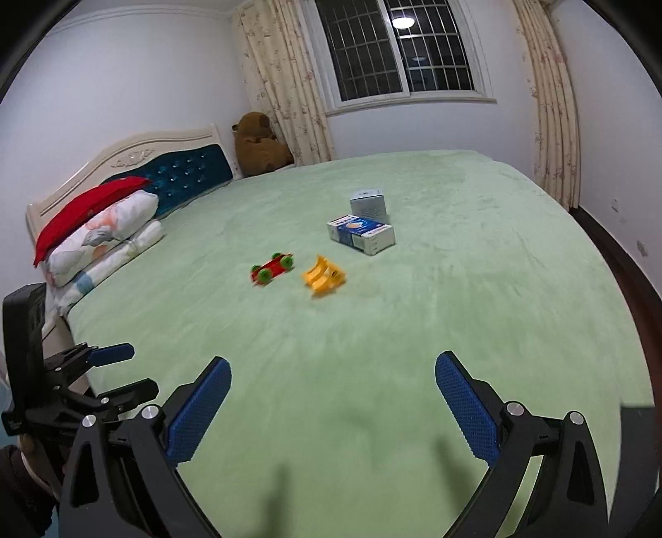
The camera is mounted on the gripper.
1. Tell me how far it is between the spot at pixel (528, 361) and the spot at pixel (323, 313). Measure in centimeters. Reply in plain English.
As the crow flies, the spot at pixel (528, 361) to the spot at pixel (323, 313) is 21 centimeters.
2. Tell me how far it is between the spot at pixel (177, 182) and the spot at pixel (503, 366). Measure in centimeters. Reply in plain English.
As the crow flies, the spot at pixel (177, 182) to the spot at pixel (503, 366) is 203 centimeters.
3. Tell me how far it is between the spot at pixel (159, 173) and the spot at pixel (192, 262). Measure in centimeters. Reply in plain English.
As the crow flies, the spot at pixel (159, 173) to the spot at pixel (192, 262) is 142 centimeters.
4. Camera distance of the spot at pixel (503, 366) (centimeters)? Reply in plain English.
The camera is separated from the spot at pixel (503, 366) by 16 centimeters.
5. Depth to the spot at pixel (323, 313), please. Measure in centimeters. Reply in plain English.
The camera is separated from the spot at pixel (323, 313) by 27 centimeters.
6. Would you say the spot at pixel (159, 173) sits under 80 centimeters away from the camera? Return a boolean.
false
